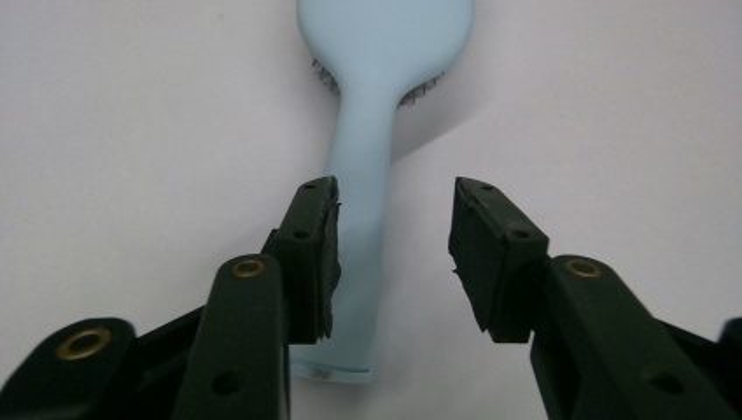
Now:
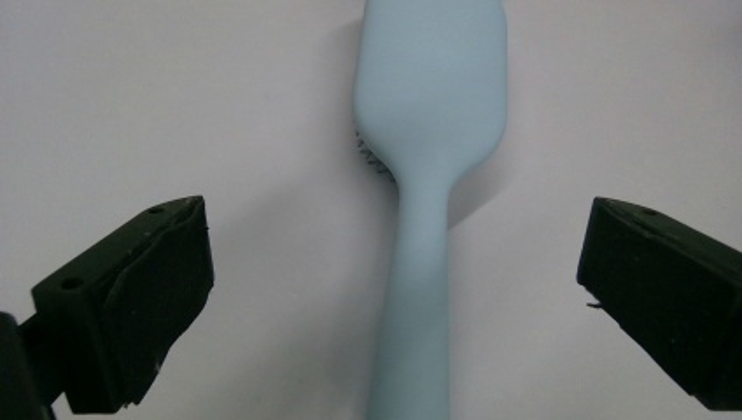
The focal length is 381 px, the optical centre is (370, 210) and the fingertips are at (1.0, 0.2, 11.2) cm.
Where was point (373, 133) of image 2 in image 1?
[315, 36]
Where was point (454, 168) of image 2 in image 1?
[403, 74]
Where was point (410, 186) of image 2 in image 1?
[351, 92]
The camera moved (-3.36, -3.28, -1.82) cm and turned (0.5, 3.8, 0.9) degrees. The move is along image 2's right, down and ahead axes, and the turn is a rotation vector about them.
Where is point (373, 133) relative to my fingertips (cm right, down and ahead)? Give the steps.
Match in image 1: (315, 36)
Lens distortion: small
Corrected for the turn = (315, 36) rotated by (-0.5, -3.8, -0.9) degrees = (286, 39)
Disparity in y = 39 - 133 = -94 px
Pixels from centre = 39 - 210 = -171 px
Depth = (focal length * move down - pixels from centre * move ahead) / disparity = (381 * (-3.28) - (-171) * (-1.82)) / (-94) = (-1249.68 - 311.22) / (-94) = -1560.9 / (-94) = 16.6 cm
Right of the camera = (x - centre x) * depth / focal length = (373 - 370) * 16.6 / 381 = 0.1 cm
Down from the camera = (y - centre y) * depth / focal length = (133 - 210) * 16.6 / 381 = -3.4 cm
Offset = (right, down, depth) - fingertips = (0.1, -3.4, 16.6) - (1.0, 0.2, 11.2) = (-0.9, -3.6, 5.4) cm
Between the fingers? no
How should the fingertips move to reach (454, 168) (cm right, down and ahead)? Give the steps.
Match in image 1: (403, 74)
Lens distortion: small
Corrected for the turn = (403, 74) rotated by (-0.5, -3.8, -0.9) degrees = (375, 78)
Disparity in y = 78 - 168 = -90 px
Pixels from centre = 78 - 210 = -132 px
Depth = (focal length * move down - pixels from centre * move ahead) / disparity = (381 * (-3.28) - (-132) * (-1.82)) / (-90) = (-1249.68 - 240.24) / (-90) = -1489.92 / (-90) = 16.6 cm
Right of the camera = (x - centre x) * depth / focal length = (454 - 370) * 16.6 / 381 = 3.7 cm
Down from the camera = (y - centre y) * depth / focal length = (168 - 210) * 16.6 / 381 = -1.8 cm
Offset = (right, down, depth) - fingertips = (3.7, -1.8, 16.6) - (1.0, 0.2, 11.2) = (2.7, -2.0, 5.4) cm
Between the fingers? no
